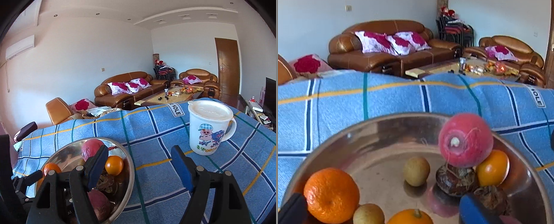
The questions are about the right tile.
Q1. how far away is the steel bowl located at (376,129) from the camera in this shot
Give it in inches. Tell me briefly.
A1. The z-distance from the camera to the steel bowl located at (376,129) is 8.0 inches.

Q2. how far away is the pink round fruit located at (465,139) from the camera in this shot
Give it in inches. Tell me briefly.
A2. The z-distance from the camera to the pink round fruit located at (465,139) is 5.8 inches.

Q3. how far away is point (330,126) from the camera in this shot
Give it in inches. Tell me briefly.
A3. The z-distance from the camera to point (330,126) is 8.3 inches.

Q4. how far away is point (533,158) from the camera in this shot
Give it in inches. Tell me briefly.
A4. The z-distance from the camera to point (533,158) is 8.9 inches.

